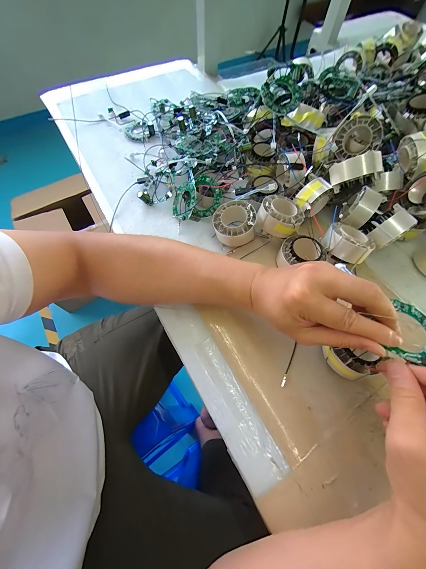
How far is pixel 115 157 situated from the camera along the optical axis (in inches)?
18.12

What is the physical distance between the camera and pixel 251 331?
1.046 feet

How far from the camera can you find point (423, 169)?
0.34 m

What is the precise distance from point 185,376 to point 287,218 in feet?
2.86

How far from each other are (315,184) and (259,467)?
375 mm

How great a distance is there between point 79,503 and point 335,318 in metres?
0.36

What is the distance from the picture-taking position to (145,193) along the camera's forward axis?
404mm

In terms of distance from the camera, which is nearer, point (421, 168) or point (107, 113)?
point (421, 168)

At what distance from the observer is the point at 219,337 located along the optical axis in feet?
1.02

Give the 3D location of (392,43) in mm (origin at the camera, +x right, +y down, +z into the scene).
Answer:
(454, -610, 585)

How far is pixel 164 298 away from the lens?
30.2 cm

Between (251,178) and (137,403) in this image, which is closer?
(251,178)

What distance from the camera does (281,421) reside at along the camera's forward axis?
0.27 metres

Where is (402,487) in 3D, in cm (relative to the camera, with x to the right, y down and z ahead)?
(14.0, 15.0, 17.1)

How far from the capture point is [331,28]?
0.69m

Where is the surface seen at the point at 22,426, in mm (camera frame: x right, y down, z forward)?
(-231, 172, 279)

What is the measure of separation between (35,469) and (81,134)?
580 mm

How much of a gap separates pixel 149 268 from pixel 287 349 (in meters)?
0.21

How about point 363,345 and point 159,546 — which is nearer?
point 363,345

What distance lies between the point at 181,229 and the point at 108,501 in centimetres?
49.1

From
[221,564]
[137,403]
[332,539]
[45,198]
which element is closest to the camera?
[332,539]

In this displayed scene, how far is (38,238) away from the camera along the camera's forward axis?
0.911ft

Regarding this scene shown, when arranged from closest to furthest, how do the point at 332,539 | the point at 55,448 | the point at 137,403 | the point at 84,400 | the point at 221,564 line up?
1. the point at 332,539
2. the point at 221,564
3. the point at 55,448
4. the point at 84,400
5. the point at 137,403
